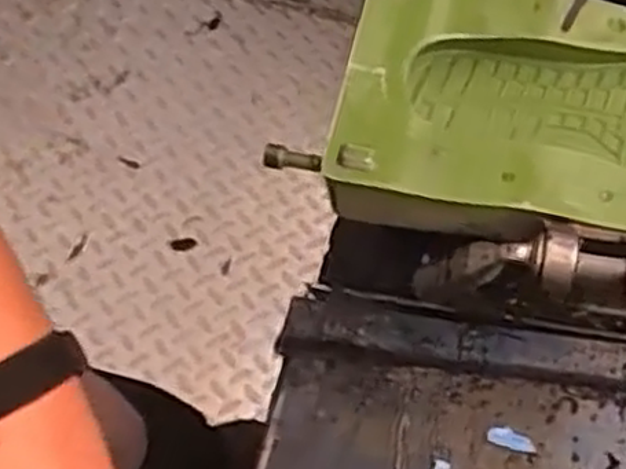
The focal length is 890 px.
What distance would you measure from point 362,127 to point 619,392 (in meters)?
0.269

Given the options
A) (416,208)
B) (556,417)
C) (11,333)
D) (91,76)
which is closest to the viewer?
(11,333)

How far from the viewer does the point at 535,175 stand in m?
0.524

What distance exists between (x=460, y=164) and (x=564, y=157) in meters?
0.064

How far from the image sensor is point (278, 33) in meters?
1.604

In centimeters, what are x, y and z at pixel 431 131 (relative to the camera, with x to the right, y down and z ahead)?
(7.2, -6.3, 54.8)

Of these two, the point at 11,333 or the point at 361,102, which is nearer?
the point at 11,333

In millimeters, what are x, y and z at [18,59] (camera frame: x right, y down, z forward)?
(-449, -290, 1614)

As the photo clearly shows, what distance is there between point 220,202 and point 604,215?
101.0 cm

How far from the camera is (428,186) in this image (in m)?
0.529

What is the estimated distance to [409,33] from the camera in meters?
0.579

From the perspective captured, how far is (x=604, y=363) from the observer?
0.608 meters

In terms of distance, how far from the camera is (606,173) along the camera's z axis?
52.7cm

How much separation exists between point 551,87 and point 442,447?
0.256 m

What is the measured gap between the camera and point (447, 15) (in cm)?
57.4

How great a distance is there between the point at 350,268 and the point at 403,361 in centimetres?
8.2

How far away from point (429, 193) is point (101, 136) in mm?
1105

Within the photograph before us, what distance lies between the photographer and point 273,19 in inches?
63.52

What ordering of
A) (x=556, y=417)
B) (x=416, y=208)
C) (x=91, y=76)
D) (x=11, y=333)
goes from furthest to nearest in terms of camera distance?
(x=91, y=76) → (x=556, y=417) → (x=416, y=208) → (x=11, y=333)

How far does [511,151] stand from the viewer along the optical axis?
0.533 meters

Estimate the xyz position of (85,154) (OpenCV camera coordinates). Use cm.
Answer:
(-33.1, -13.1, 154.3)

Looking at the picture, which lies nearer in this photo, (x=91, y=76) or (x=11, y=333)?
(x=11, y=333)
